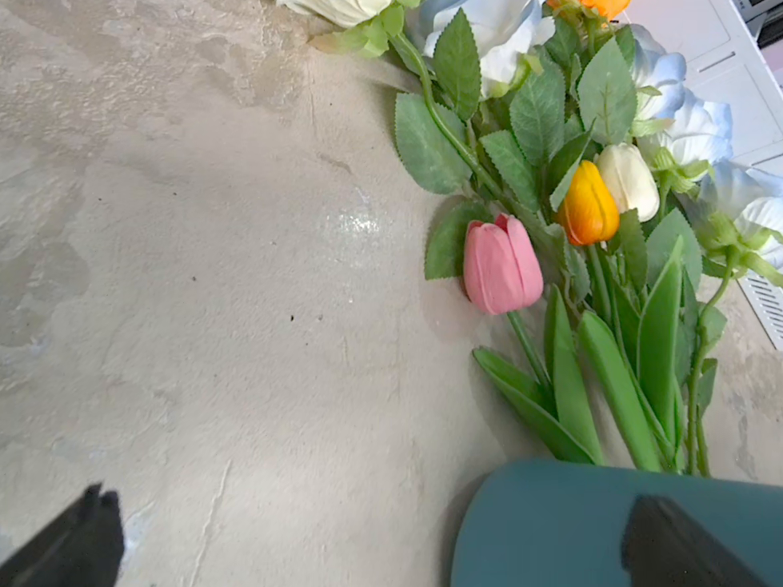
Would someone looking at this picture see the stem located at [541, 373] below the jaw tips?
no

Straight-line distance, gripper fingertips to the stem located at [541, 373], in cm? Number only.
18.7

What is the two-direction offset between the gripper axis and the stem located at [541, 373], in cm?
7.9 to the right, then 9.5 down

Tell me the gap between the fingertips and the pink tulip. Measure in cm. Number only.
16.6

